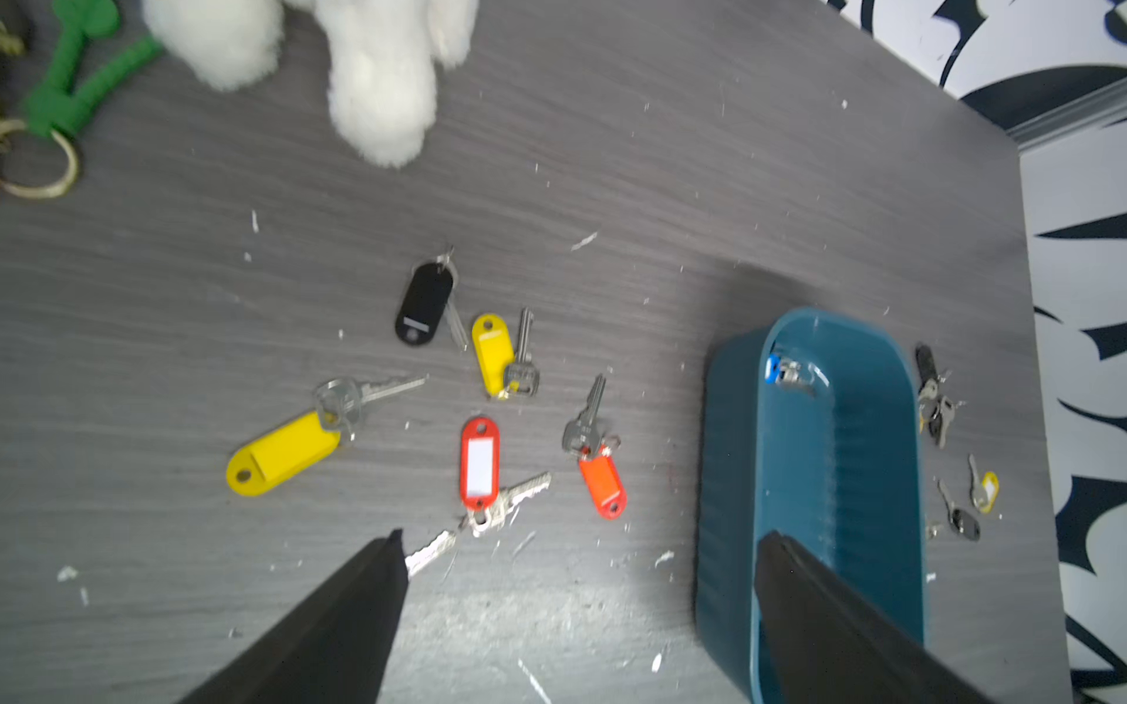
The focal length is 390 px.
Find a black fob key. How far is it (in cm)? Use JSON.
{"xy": [432, 280], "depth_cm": 23.0}
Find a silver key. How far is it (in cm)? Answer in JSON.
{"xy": [581, 431], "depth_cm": 25.9}
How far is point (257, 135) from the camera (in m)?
0.21
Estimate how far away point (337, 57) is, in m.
0.19
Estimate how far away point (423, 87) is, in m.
0.21
